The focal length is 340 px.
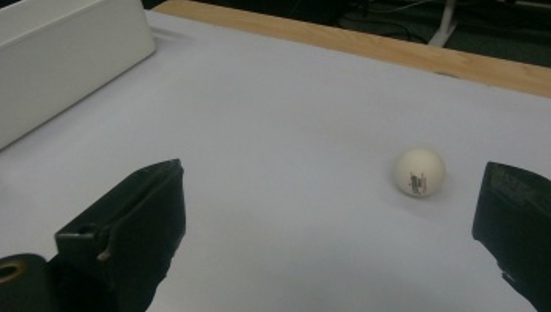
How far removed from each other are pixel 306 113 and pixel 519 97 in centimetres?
23.1

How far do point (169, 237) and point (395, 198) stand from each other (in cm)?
23.9

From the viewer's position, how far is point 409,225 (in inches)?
10.39

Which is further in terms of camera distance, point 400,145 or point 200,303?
point 400,145

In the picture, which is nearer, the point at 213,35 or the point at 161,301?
the point at 161,301

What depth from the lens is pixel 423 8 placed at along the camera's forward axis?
6.164 feet

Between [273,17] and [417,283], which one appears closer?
[417,283]

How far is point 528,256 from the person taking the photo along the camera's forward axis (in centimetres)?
6.9

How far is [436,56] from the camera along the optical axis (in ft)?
1.500

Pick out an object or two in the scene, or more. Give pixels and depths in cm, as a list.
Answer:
- small white ball [419,172]: 25.6 cm

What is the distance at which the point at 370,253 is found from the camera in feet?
0.825

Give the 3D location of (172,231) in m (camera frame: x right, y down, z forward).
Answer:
(-0.025, 0.018, 0.083)

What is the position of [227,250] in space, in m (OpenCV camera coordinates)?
(-0.037, 0.074, 0.268)

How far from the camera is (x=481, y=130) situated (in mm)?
325

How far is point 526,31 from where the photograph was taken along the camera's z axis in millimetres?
1614

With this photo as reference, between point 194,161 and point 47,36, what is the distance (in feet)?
0.687

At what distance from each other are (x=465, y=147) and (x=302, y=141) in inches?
6.20

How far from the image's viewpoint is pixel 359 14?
1.892 m
